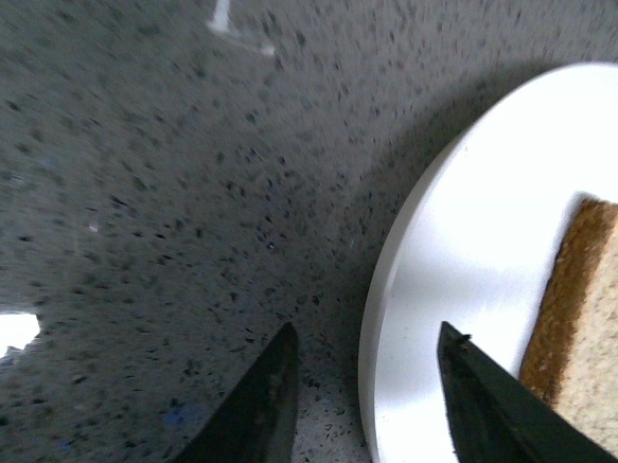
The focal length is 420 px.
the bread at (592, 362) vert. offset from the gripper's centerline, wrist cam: down by 34 millimetres
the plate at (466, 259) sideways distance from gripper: right by 36 millimetres
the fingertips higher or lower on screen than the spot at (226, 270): lower
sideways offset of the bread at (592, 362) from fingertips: right by 81 millimetres
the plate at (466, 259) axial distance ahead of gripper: 37 millimetres
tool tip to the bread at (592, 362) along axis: 26 millimetres
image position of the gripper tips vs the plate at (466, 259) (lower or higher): lower
